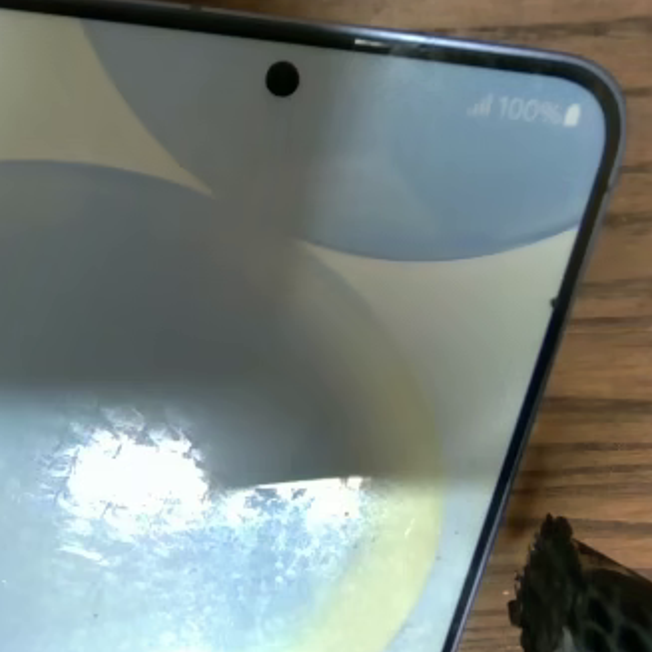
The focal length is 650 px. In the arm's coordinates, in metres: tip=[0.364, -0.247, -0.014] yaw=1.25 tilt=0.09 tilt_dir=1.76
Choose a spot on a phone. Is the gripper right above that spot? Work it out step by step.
Phone: pixel (254, 212)
Going straight down, the gripper lands at: (238, 566)
Error right in the picture ≈ 0.001 m
Error up in the picture ≈ 0.053 m
Picture right, in the arm's axes = (cos(yaw), sin(yaw)) = (cos(1.25), sin(1.25)) = (0.315, 0.949)
Picture up, in the arm's axes = (-sin(yaw), cos(yaw)) = (-0.949, 0.315)
Move = error right · picture right + error up · picture up = 0.001 · (0.315, 0.949) + 0.053 · (-0.949, 0.315) = (-0.050, 0.018) m
New position = tip + move = (0.364, -0.247) + (-0.050, 0.018) = (0.314, -0.229) m
Length of the move = √((-0.050)² + 0.018²) = 0.053 m
Lined up (within 0.02 m)? 0.053 ≥ 0.02, so no
